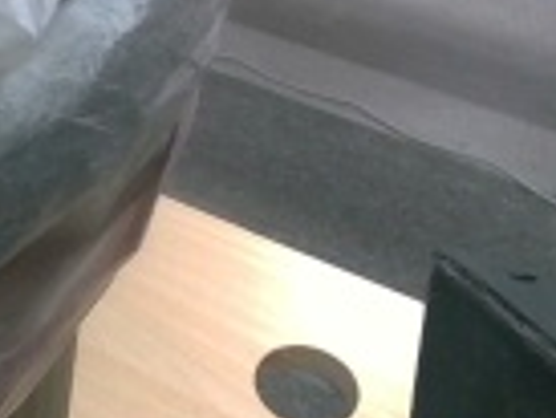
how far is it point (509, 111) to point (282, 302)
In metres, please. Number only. 1.48
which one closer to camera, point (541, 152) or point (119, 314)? point (119, 314)
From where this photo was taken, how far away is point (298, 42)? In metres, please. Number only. 1.93
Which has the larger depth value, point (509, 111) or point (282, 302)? point (509, 111)
